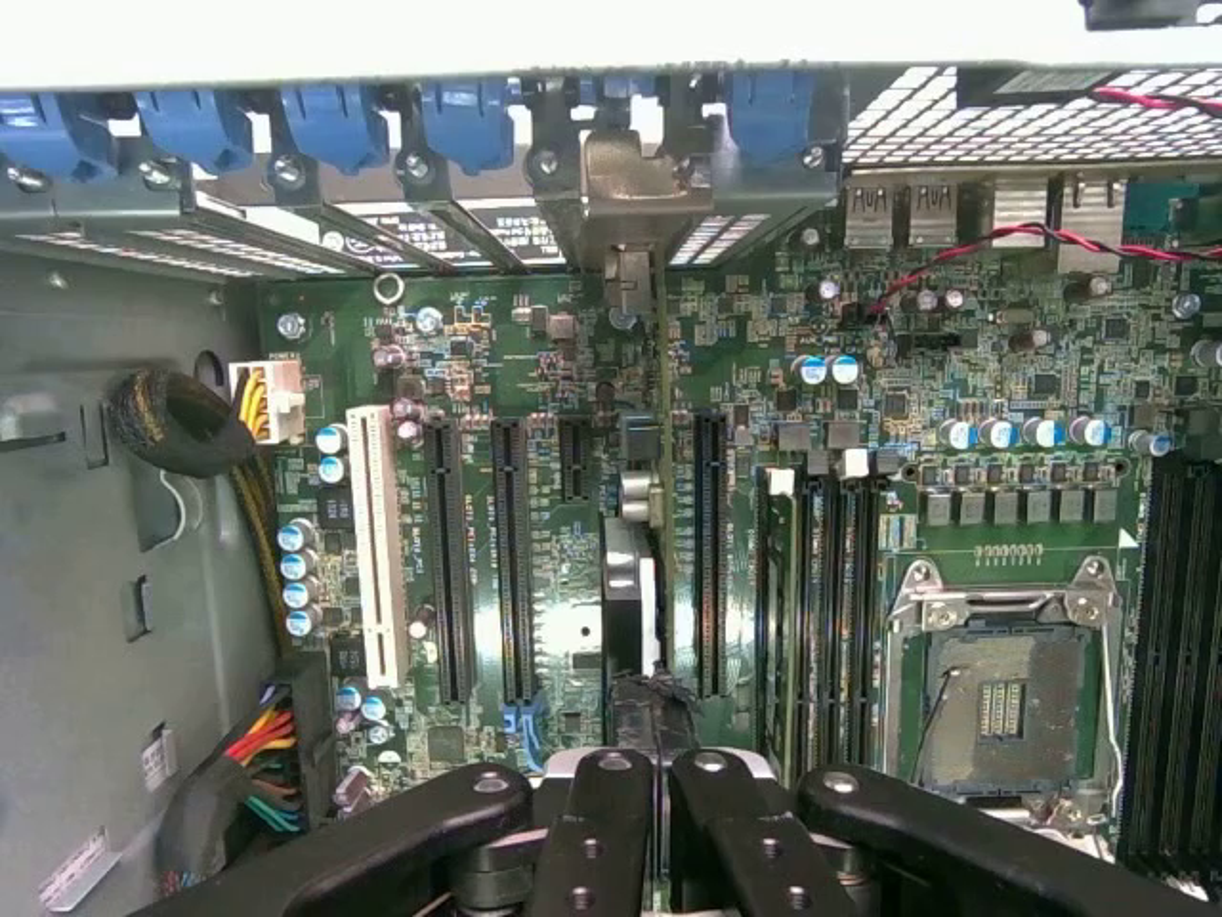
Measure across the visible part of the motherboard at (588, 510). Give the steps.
True size ≈ 27.2 cm
Edges: (278, 497), (1144, 535)
Size in pixels = √((1144 − 278)² + (535 − 497)²) = 867 px
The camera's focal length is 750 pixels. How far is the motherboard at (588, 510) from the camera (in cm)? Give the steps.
Distance = focal length × true size ÷ size in pixels = 750 × 27.2 ÷ 867 = 23.5 cm
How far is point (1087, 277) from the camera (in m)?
0.216
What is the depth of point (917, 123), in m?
0.149
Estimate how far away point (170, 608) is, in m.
0.192
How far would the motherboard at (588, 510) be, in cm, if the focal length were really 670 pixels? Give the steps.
Distance = focal length × true size ÷ size in pixels = 670 × 27.2 ÷ 867 = 21.0 cm
